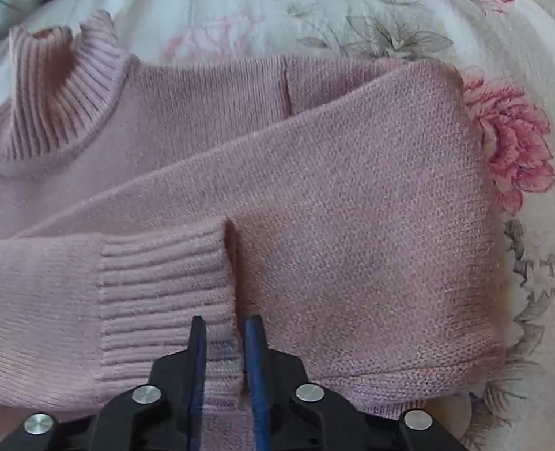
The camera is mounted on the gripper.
Prompt: How far does the camera sit from the spot at pixel (433, 94)? Report lengths in cm. Round it. Just the number.
Response: 15

Prompt: What is the depth value of the spot at pixel (374, 450)? Report lengths in cm. Round it. Just the number.
Response: 6

Prompt: Need depth of the spot at pixel (275, 344) from the camera. Report lengths in cm. Round it. Just the number.
Response: 14

Prompt: Report the depth value at the spot at pixel (264, 293). Report lengths in cm. Round it. Just the number.
Response: 15

